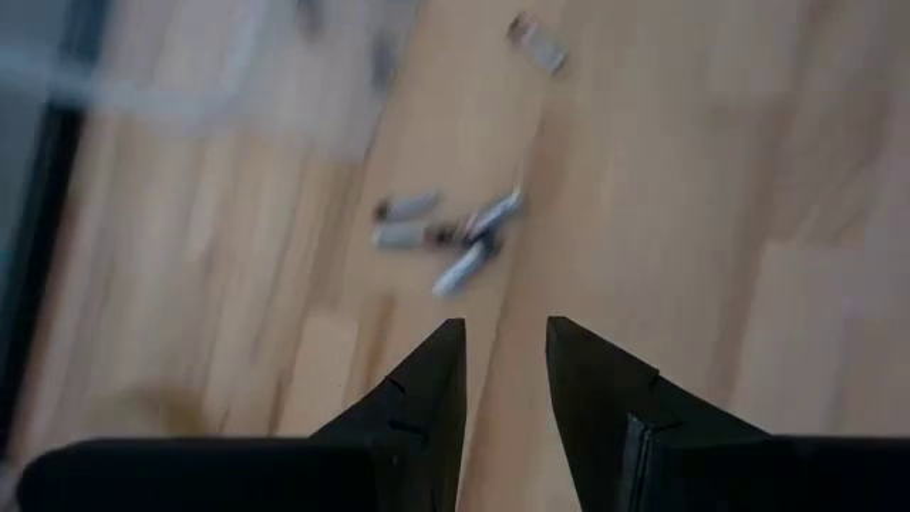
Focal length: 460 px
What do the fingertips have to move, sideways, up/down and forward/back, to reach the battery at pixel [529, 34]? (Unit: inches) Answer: 1.4 right / 3.6 up / 9.2 forward
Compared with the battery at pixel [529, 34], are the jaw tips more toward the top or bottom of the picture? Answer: bottom
